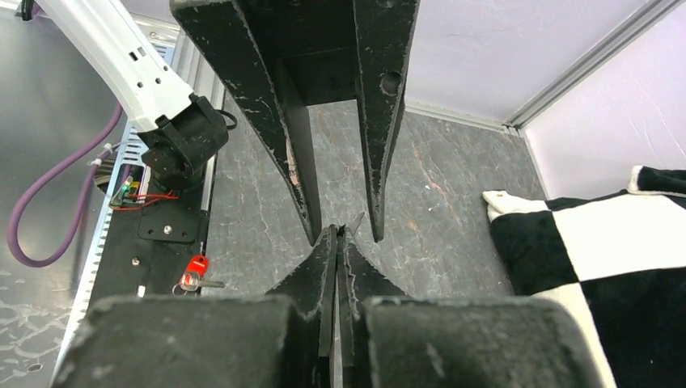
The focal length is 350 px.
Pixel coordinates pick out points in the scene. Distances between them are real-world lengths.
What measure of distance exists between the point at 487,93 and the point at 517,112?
0.13 metres

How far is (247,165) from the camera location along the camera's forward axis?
0.55 metres

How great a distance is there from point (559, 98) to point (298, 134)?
0.87 meters

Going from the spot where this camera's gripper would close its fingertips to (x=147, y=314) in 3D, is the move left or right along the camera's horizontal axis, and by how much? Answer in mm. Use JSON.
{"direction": "left", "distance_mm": 16}

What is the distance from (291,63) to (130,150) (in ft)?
1.43

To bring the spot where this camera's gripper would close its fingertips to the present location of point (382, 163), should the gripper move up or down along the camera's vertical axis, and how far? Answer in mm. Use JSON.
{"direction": "up", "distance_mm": 30}

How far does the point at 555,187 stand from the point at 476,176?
221 millimetres

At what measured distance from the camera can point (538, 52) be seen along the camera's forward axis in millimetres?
727

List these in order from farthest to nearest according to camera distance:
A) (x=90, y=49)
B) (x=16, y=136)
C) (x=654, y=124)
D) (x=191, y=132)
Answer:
1. (x=654, y=124)
2. (x=16, y=136)
3. (x=191, y=132)
4. (x=90, y=49)

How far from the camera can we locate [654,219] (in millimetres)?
488

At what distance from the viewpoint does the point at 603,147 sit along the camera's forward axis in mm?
712

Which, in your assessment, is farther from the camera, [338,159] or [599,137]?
[599,137]

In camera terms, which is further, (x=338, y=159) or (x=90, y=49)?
(x=338, y=159)

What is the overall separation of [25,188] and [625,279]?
774 mm

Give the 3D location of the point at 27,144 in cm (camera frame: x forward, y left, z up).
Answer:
(44.7, 40.4, 6.6)

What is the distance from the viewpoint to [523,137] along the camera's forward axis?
87.6 centimetres

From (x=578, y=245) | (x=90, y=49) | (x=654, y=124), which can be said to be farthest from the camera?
(x=654, y=124)

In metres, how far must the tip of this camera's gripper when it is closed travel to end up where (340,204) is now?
0.43

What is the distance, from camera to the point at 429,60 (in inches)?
28.84

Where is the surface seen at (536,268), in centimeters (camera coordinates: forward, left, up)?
(54.1, -30.4, -11.5)

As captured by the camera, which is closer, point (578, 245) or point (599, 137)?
point (578, 245)

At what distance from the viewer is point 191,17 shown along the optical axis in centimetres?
10.7

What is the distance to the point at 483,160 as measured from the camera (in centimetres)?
76.2

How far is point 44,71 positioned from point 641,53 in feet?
3.33

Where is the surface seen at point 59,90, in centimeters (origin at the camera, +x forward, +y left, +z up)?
(49.5, 40.3, 15.0)

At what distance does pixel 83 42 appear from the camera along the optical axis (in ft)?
1.05

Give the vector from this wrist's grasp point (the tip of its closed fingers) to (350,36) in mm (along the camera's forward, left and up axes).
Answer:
(-8, -5, 81)
